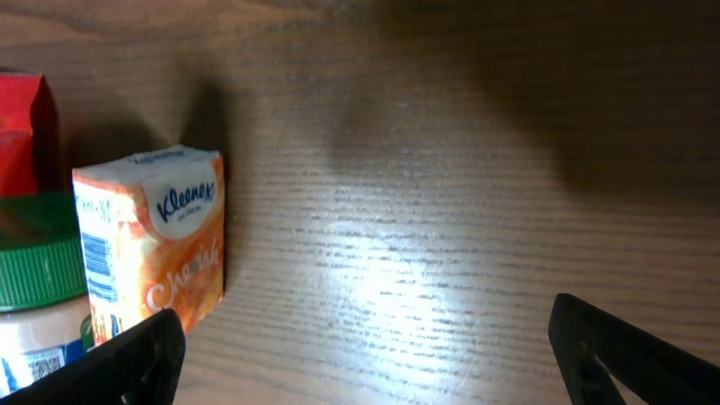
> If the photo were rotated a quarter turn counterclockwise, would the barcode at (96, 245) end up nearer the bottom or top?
bottom
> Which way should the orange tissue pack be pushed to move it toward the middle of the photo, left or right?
right
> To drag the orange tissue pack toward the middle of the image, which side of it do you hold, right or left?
right
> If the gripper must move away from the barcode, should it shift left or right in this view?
right
